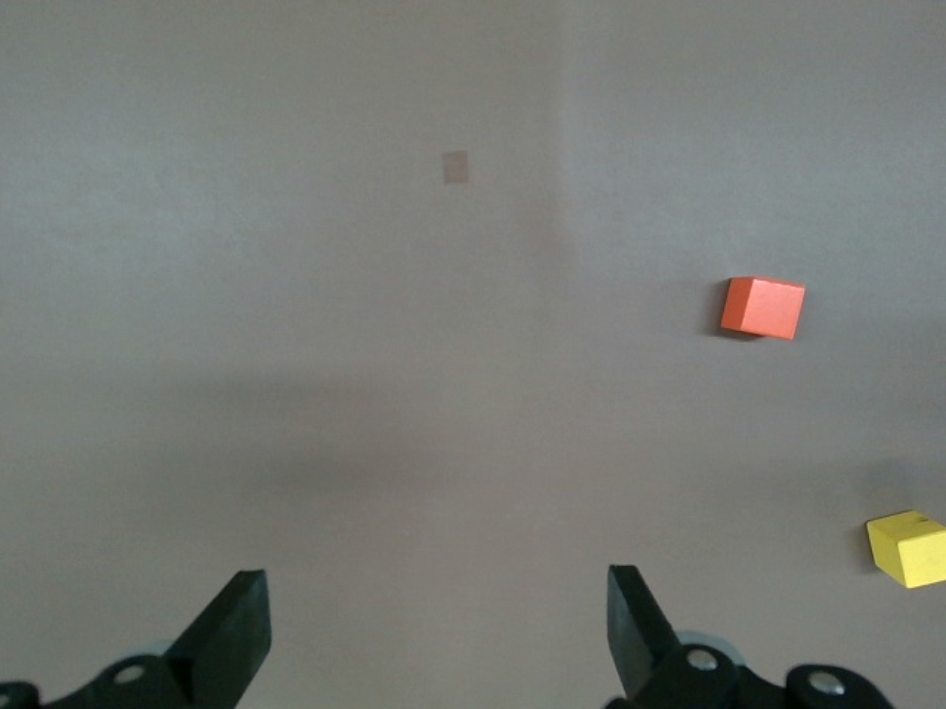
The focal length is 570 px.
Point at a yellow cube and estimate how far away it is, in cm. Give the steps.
Location: (908, 542)
Edge pixels: (902, 513), (919, 585)
Size in pixels = sqrt((919 - 902)^2 + (585 - 513)^2) = 74 px
True size: about 6.6 cm
Depth = focal length * true size / size in pixels = 570 * 6.6 / 74 = 50.8 cm
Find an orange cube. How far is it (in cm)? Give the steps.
Location: (763, 306)
Edge pixels: (757, 334), (768, 278)
Size in pixels = sqrt((768 - 757)^2 + (334 - 278)^2) = 57 px
True size: about 5.1 cm
Depth = focal length * true size / size in pixels = 570 * 5.1 / 57 = 51.0 cm
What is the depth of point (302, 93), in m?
0.535
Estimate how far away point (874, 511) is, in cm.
57.5
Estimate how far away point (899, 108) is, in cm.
52.3
